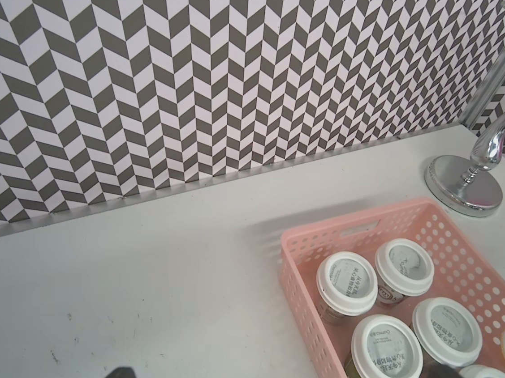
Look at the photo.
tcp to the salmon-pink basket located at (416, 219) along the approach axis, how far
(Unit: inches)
13.7 inches
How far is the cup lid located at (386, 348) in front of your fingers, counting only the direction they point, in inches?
6.1 inches
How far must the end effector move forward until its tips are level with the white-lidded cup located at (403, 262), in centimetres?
25.6 centimetres
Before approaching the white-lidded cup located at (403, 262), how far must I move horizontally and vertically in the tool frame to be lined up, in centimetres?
18.0 centimetres right, then 15.7 centimetres down
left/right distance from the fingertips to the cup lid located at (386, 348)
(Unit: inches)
4.9 inches right
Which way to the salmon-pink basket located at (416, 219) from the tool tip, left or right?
Right
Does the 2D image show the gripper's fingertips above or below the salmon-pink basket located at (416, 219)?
Below
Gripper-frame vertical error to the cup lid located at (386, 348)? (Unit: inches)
7.2 inches down
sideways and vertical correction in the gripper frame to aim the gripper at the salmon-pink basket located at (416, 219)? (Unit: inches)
9.2 inches right, then 5.9 inches down
